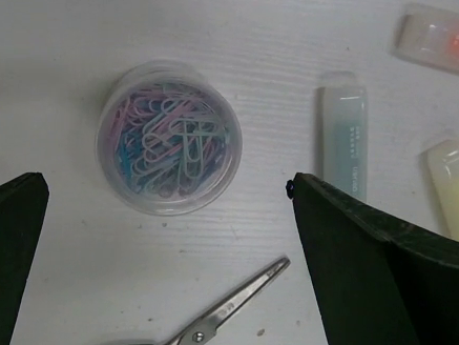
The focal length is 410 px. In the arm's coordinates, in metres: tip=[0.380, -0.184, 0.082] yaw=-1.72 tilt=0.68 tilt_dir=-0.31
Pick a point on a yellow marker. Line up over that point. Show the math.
Yellow marker: pixel (456, 178)
Where the gripper would land: (163, 164)
Error right in the image: about 0.171 m
Error up in the image: about -0.028 m
Image right, in the arm's axes = (cos(yaw), sin(yaw)) = (cos(-1.72), sin(-1.72)) = (-0.149, -0.989)
Image up, in the arm's axes = (-sin(yaw), cos(yaw)) = (0.989, -0.149)
Move = error right * image right + error up * image up = 0.171 * (-0.149, -0.989) + (-0.028) * (0.989, -0.149) = (-0.053, -0.165) m
New position = tip + move = (0.380, -0.184) + (-0.053, -0.165) = (0.327, -0.349) m
Length of the move = sqrt((-0.053)^2 + (-0.165)^2) = 0.173 m
Already lined up (within 0.02 m)? 0.173 >= 0.02, so no
